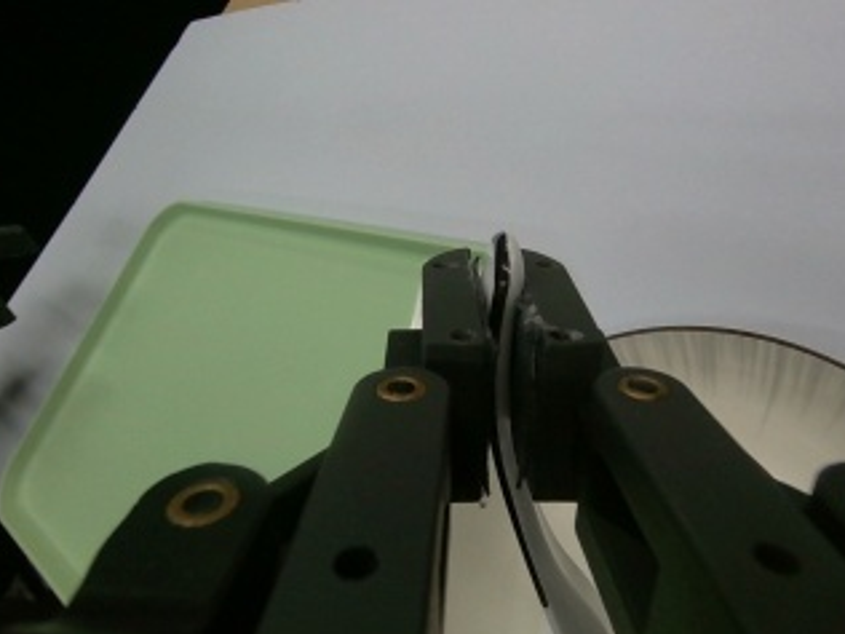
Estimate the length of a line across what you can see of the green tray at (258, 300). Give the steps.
Real size ~ 27.5 cm
Edges: (58, 592), (318, 222)
Apparent size = sqrt((318 - 58)**2 + (592 - 222)**2) = 452 px
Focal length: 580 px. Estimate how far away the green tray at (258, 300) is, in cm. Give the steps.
Distance = focal length * real size / apparent size = 580 * 27.5 / 452 = 35.3 cm
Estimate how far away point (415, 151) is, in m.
0.367
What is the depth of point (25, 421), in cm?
47.6
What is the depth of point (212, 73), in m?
0.579
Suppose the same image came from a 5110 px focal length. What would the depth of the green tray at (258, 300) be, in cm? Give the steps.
Distance = focal length * real size / apparent size = 5110 * 27.5 / 452 = 310.9 cm
